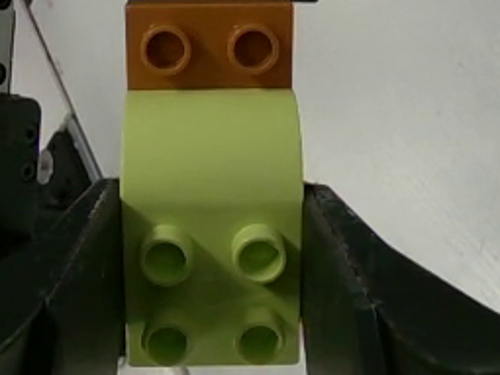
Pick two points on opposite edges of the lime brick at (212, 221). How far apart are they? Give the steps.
Real size ≈ 4.9 cm
Opposite edges: (212, 91), (212, 364)
Size in the image = 364 - 91 = 273 px
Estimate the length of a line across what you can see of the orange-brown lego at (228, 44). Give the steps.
Real size ≈ 3.0 cm
Opposite edges: (126, 44), (291, 44)
Size in the image = 291 - 126 = 165 px
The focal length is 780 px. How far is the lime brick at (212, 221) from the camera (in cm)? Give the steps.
Distance = focal length · real size / size in the image = 780 · 4.9 / 273 = 14.0 cm
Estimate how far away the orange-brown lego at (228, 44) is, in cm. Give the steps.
Distance = focal length · real size / size in the image = 780 · 3.0 / 165 = 14.2 cm
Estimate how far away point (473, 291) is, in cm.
35.2
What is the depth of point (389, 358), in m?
0.071
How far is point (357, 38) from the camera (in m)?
0.424
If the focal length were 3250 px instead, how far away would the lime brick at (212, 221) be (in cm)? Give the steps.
Distance = focal length · real size / size in the image = 3250 · 4.9 / 273 = 58.3 cm
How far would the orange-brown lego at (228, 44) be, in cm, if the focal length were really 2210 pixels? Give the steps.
Distance = focal length · real size / size in the image = 2210 · 3.0 / 165 = 40.2 cm
